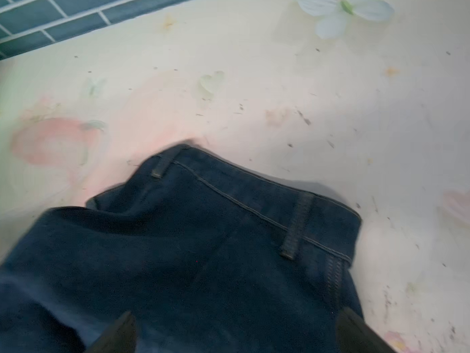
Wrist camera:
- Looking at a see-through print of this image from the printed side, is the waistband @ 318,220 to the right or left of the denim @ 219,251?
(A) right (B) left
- (A)
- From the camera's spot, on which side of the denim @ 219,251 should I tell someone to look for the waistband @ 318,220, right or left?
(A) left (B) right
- (B)
